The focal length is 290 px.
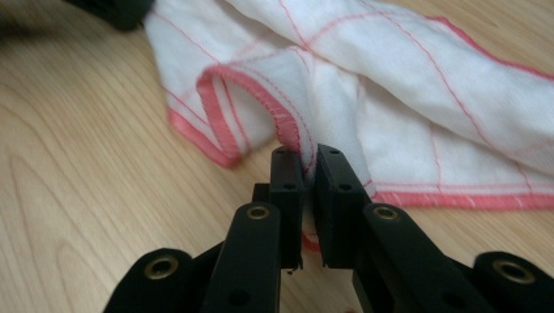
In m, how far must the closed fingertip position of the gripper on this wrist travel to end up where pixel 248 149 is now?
0.023

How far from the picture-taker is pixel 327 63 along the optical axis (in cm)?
13.9

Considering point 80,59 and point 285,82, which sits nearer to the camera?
point 285,82

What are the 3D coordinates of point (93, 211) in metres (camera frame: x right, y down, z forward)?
(-0.078, 0.024, 0.120)

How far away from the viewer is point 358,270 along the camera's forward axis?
2.95 inches

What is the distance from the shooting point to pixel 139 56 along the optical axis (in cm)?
15.9

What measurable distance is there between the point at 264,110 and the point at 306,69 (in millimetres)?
33

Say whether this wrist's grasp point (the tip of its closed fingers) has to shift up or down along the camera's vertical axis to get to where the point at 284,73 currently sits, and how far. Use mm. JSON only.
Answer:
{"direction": "up", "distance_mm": 42}

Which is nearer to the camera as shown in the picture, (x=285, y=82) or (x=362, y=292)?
(x=362, y=292)

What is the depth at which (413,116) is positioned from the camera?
0.449 feet

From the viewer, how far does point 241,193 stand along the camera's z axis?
0.129 meters

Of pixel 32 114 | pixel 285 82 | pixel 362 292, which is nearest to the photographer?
pixel 362 292

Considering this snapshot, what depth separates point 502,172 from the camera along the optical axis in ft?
0.412

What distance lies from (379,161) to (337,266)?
5.7cm

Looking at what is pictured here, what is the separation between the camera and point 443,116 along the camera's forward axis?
12.0cm

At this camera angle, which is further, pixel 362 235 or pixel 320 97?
pixel 320 97

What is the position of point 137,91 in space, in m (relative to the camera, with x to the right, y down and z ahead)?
(-0.073, -0.034, 0.149)

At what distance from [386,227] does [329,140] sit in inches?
1.99

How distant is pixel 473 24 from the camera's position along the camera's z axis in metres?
0.198

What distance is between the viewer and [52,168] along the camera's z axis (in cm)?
12.7

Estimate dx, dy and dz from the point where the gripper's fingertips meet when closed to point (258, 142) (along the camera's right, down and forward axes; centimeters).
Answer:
(-1.6, -1.2, 0.5)

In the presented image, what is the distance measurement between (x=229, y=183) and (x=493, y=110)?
0.113 m

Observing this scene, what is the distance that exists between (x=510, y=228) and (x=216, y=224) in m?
0.136

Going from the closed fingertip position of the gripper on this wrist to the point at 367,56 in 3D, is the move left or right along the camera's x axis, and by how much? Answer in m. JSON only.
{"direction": "right", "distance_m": 0.032}

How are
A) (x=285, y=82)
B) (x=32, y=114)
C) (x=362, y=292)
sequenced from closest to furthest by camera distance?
(x=362, y=292)
(x=285, y=82)
(x=32, y=114)

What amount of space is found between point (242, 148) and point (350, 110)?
49 mm

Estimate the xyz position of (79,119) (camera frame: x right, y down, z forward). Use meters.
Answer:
(-0.097, -0.018, 0.139)
